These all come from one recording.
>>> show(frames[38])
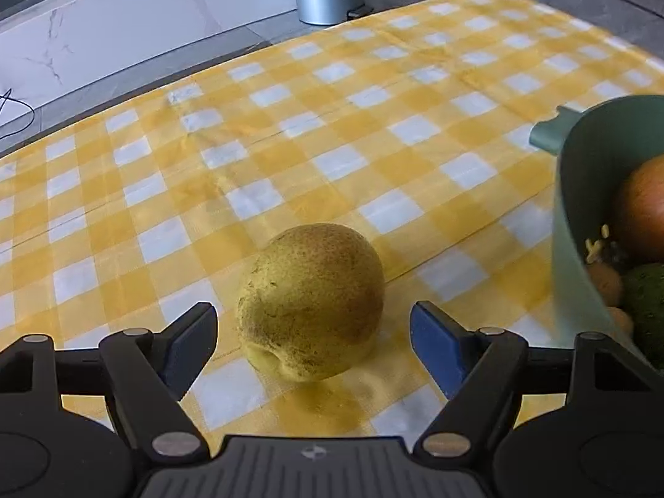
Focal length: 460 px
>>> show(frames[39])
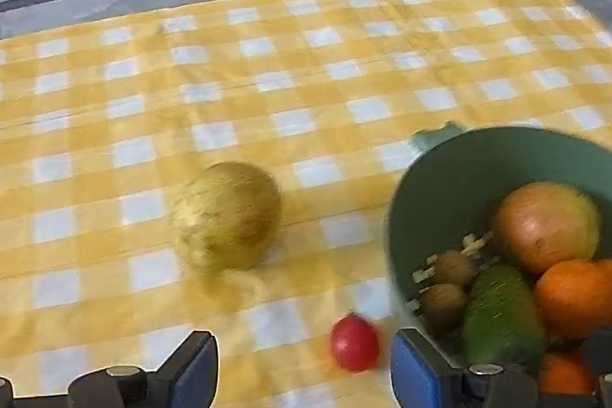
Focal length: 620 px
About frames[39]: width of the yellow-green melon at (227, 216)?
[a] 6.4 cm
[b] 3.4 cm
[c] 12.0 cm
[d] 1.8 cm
[a]
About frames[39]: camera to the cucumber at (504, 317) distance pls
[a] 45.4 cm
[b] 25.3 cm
[b]
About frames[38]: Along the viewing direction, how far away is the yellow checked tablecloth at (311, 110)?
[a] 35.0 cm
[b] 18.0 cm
[a]
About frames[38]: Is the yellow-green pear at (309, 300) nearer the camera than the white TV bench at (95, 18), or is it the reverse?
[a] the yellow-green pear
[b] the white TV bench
[a]
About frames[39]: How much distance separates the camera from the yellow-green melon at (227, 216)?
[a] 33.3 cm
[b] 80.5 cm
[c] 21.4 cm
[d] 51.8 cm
[a]
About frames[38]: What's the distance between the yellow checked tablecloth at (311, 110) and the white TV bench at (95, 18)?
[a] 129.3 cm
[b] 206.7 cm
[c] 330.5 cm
[a]
